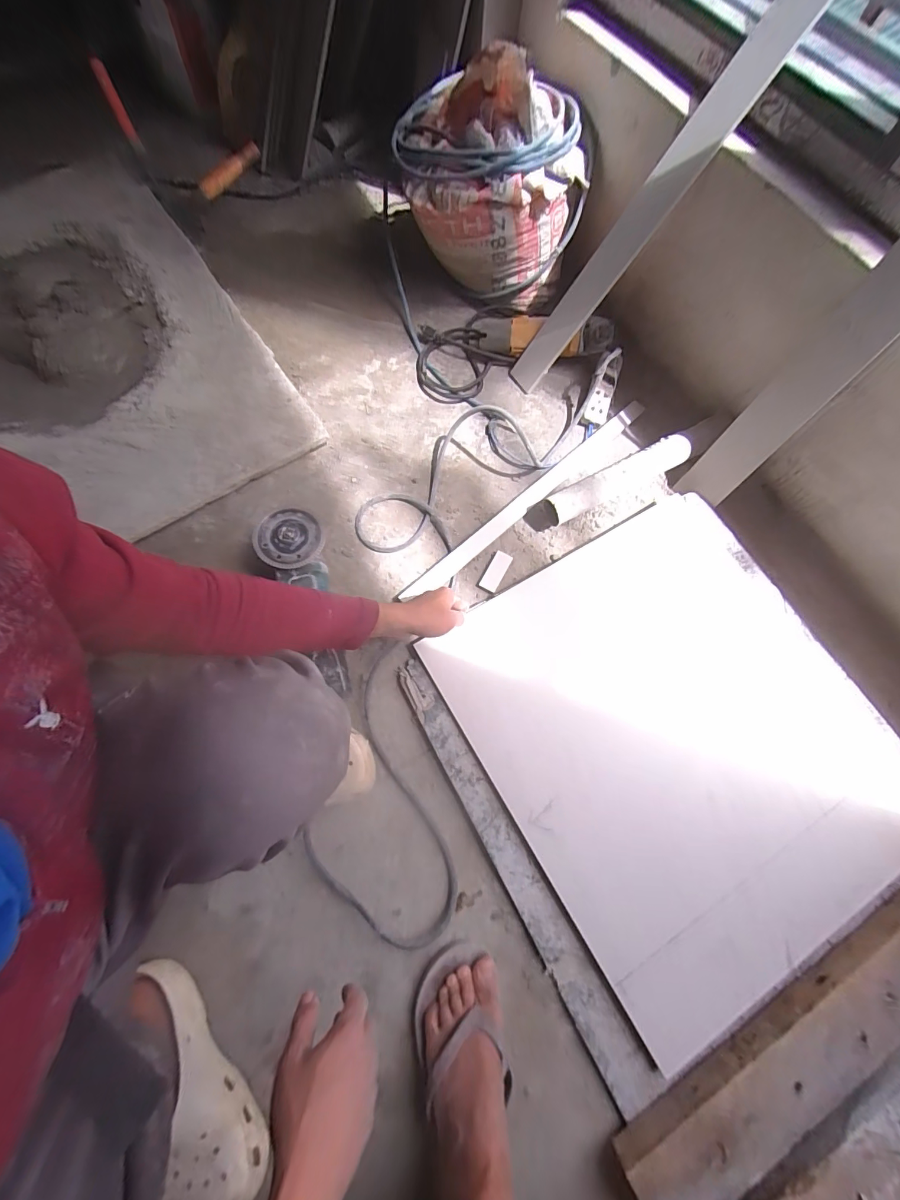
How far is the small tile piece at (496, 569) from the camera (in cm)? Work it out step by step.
Edge pixels: (505, 552), (484, 591)
Physical size ≈ 7.3 cm
Size in pixels = √((505 - 484)² + (591 - 552)²) = 44 px
Focal length ≈ 430 px
Depth = focal length · physical size / size in pixels = 430 · 7.3 / 44 = 71.3 cm
